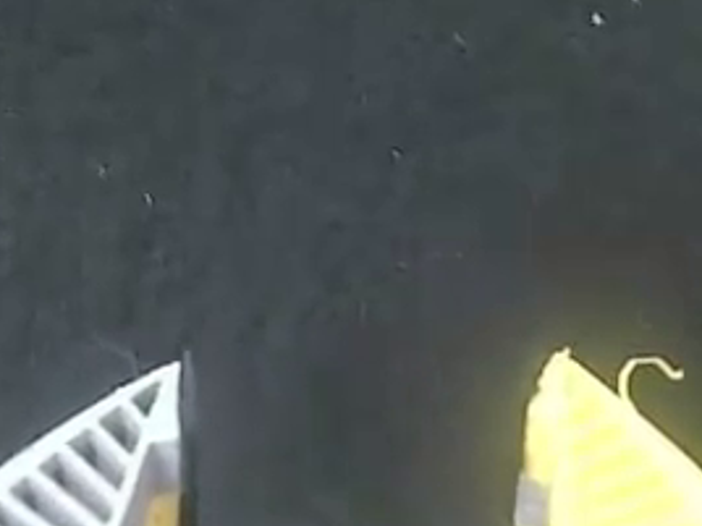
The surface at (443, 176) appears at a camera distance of 0.214 metres.
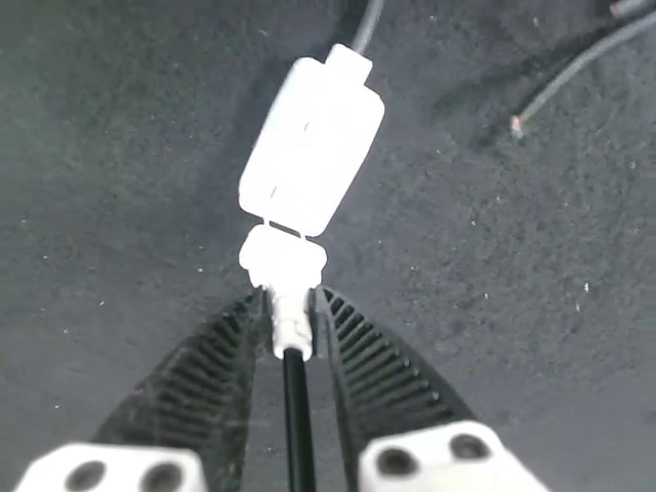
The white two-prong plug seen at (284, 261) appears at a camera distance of 0.139 metres.
